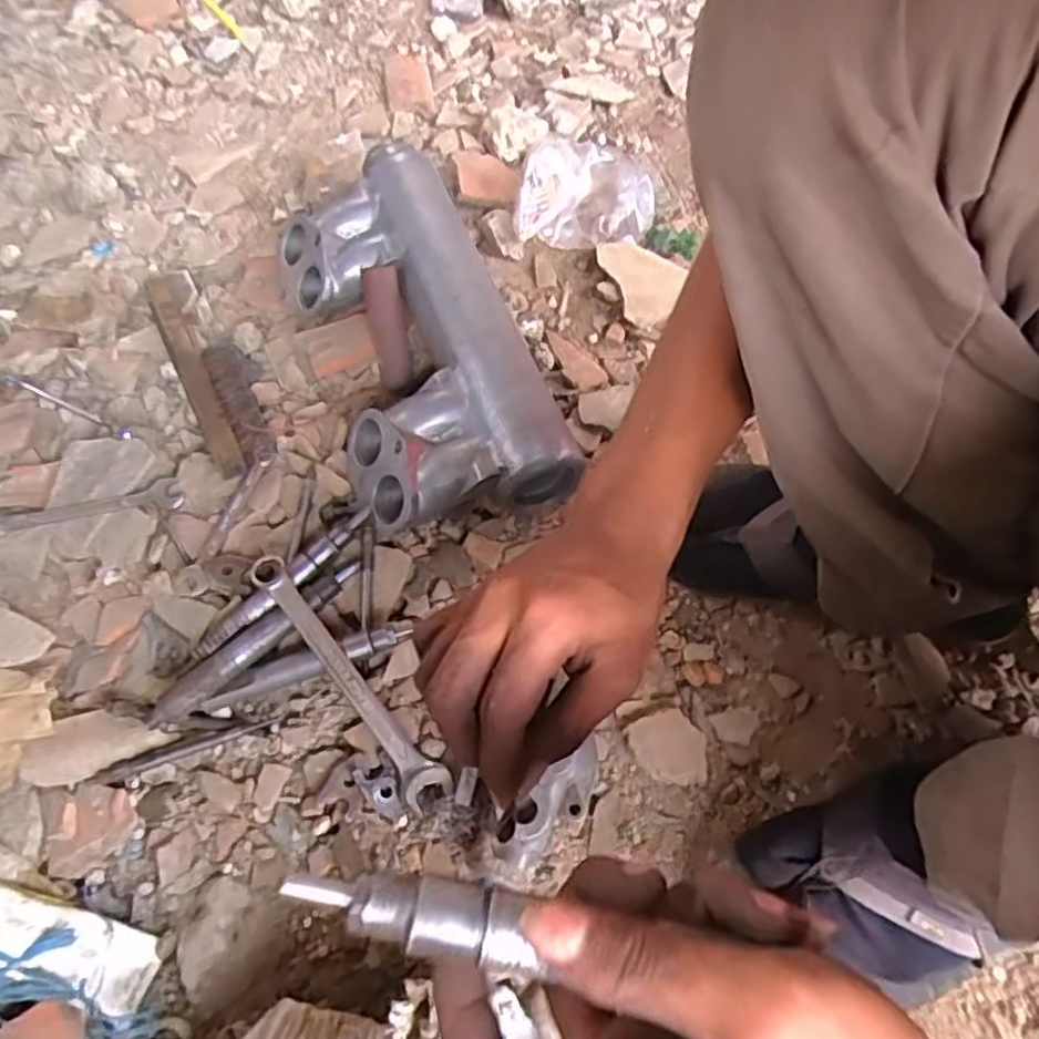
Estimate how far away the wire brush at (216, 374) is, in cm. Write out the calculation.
Edge pixels: (168, 274), (247, 469)
True span across the view ≈ 18.0 cm
Span in the image = √((247 - 168)² + (469 - 274)²) = 210 px
Focal length ≈ 740 px
Distance from the camera = focal length × true span / span in the image = 740 × 18.0 / 210 = 63.4 cm
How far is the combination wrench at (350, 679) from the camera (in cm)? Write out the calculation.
Edge pixels: (260, 558), (445, 793)
True span across the view ≈ 20.3 cm
Span in the image = √((445 - 260)² + (793 - 558)²) = 299 px
Distance from the camera = focal length × true span / span in the image = 740 × 20.3 / 299 = 50.2 cm
